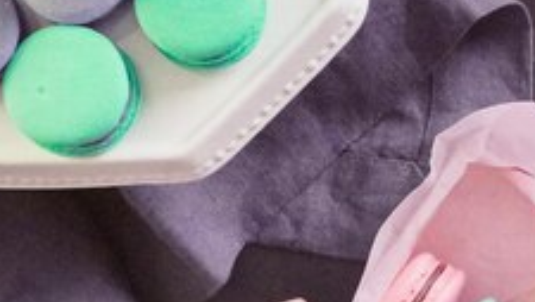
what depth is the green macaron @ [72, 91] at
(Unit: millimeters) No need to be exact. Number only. 582
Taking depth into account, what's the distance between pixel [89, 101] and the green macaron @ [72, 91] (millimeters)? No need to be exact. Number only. 6
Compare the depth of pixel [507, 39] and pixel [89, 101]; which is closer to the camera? pixel [89, 101]
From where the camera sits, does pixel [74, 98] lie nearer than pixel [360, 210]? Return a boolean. True
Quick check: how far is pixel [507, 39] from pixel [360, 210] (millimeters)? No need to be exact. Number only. 90
